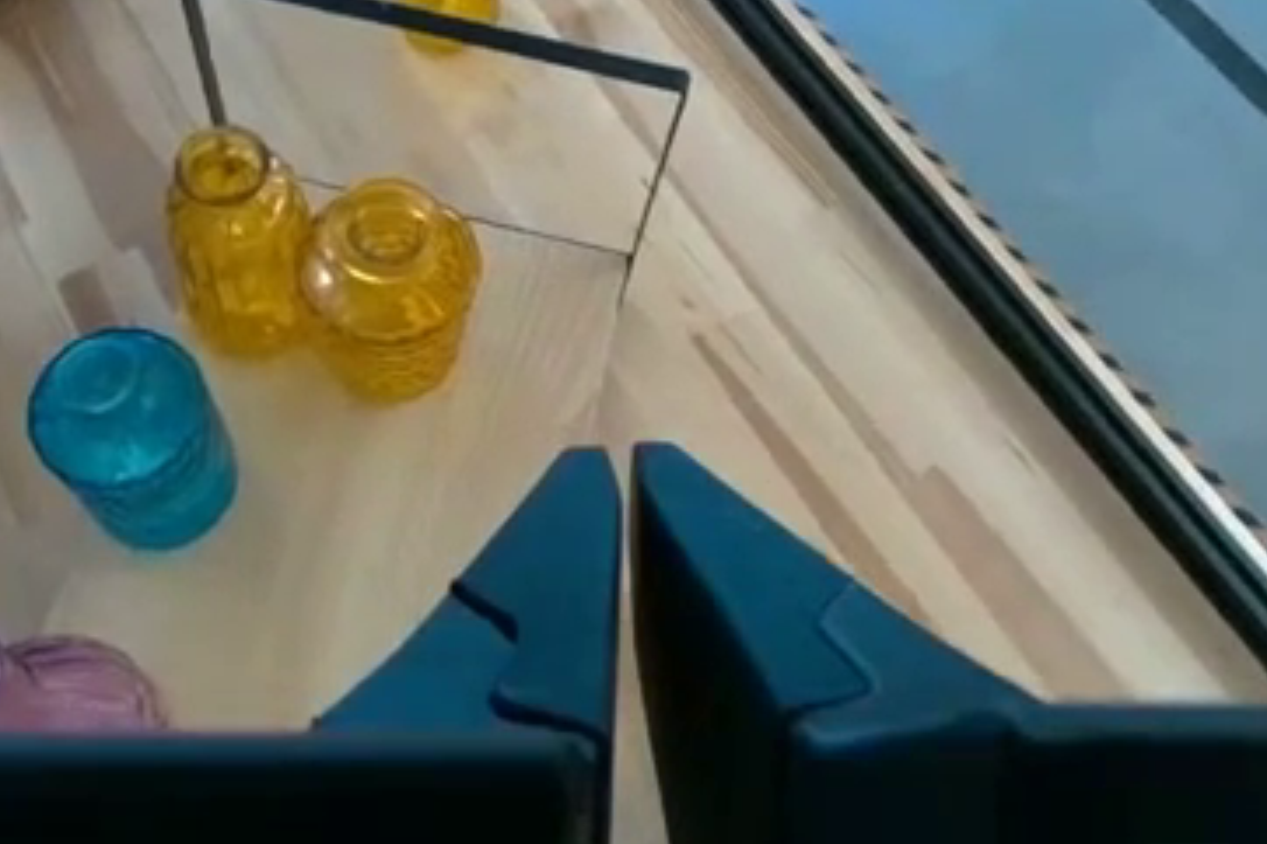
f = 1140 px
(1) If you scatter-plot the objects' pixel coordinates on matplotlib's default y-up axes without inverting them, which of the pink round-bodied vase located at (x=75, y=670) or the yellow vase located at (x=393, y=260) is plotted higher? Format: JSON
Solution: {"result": "the pink round-bodied vase"}
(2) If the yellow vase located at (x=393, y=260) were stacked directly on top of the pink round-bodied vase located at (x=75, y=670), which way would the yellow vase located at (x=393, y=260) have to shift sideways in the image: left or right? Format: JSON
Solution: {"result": "left"}
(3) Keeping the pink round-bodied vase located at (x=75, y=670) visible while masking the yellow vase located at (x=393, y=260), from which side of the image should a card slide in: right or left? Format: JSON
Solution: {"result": "right"}
